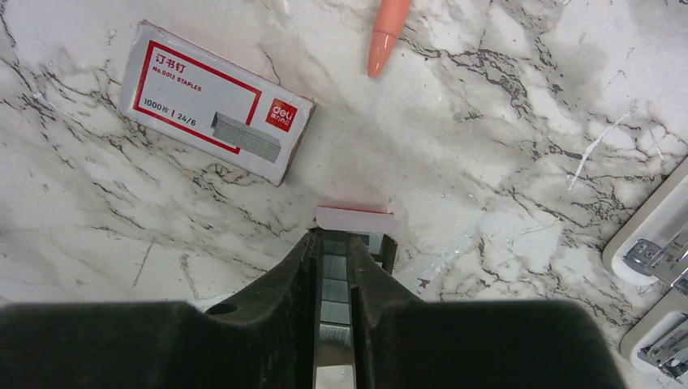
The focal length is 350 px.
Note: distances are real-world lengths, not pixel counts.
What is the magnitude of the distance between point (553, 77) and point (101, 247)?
0.221m

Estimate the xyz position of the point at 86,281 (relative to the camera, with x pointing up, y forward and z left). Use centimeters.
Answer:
(-4.3, 17.7, 13.2)

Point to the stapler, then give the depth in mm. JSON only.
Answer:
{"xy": [655, 237], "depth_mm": 159}

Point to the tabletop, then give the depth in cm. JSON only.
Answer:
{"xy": [488, 163], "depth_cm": 15.8}

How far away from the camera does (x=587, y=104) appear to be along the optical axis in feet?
0.492

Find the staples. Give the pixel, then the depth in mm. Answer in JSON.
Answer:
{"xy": [333, 295], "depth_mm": 158}

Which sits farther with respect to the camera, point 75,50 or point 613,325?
point 613,325

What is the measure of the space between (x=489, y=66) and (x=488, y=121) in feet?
0.074

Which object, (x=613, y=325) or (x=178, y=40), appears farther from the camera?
(x=613, y=325)

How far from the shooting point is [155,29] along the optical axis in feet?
0.407

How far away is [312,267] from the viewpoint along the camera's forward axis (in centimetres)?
11.5

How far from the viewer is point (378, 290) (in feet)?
0.279

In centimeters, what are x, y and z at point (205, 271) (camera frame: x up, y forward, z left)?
(-3.8, 17.5, 7.0)

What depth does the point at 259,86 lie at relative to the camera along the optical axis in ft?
0.431

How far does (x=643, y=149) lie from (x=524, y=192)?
5.5 centimetres

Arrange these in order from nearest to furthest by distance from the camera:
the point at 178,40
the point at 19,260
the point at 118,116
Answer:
the point at 178,40
the point at 118,116
the point at 19,260

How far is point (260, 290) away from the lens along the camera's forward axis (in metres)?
0.086

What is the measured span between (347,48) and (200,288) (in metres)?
0.136

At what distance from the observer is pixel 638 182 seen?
0.162 meters

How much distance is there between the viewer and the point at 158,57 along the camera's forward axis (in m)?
0.128
